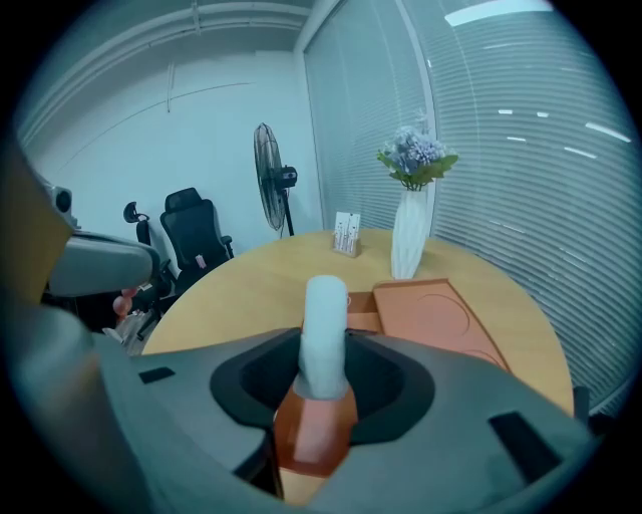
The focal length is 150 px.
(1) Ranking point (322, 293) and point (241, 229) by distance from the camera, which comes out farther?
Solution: Point (241, 229) is farther.
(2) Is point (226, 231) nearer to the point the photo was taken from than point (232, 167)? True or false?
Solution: false
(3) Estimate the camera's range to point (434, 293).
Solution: The depth is 8.2 inches.
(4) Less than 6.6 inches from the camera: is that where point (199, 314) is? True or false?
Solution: false
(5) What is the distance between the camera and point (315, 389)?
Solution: About 3.7 inches.
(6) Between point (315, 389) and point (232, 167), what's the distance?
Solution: Roughly 68.1 inches.
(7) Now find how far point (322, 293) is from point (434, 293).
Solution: Roughly 8.2 inches in a straight line.
